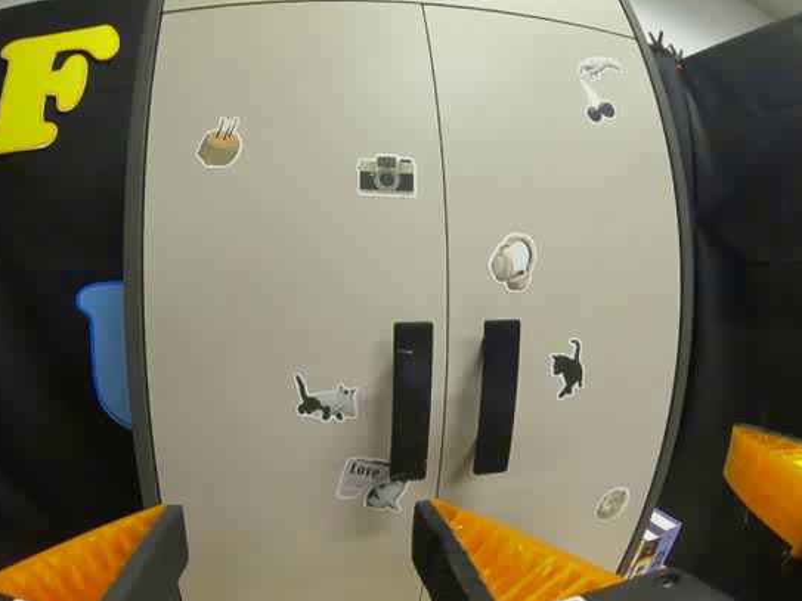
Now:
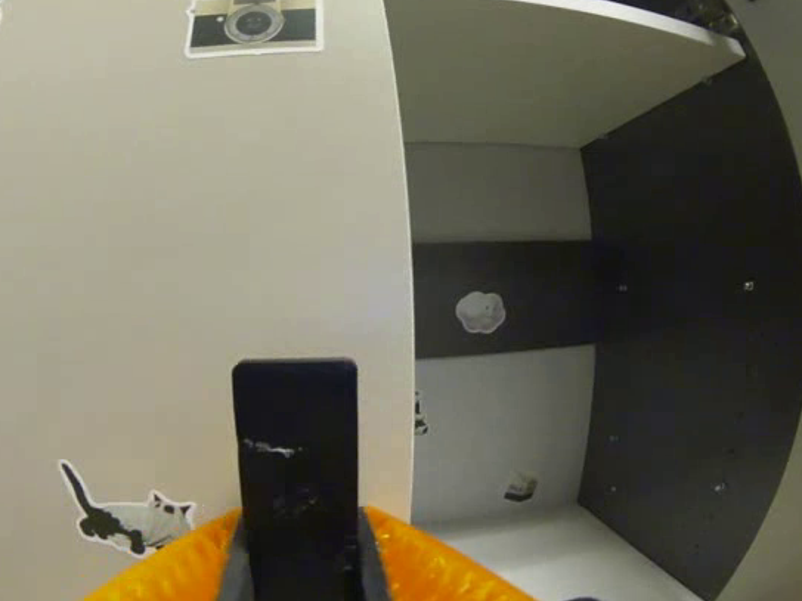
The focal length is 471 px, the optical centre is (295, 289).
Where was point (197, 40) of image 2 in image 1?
[362, 185]
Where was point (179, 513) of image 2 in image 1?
[350, 392]
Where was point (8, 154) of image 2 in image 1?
[269, 229]
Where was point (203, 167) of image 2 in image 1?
[369, 247]
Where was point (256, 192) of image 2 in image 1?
[390, 259]
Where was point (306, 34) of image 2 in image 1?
[409, 188]
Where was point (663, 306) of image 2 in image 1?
hidden
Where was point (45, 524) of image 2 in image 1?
[275, 410]
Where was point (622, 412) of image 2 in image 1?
hidden
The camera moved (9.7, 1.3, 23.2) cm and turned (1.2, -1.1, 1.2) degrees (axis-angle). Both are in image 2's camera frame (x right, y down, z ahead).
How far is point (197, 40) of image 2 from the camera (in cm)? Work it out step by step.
In image 1: (362, 185)
Lens distortion: too large to triangulate
Estimated depth: about 15.0 cm
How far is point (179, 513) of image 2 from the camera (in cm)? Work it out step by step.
In image 1: (350, 392)
Lens distortion: too large to triangulate
Estimated depth: about 15.0 cm
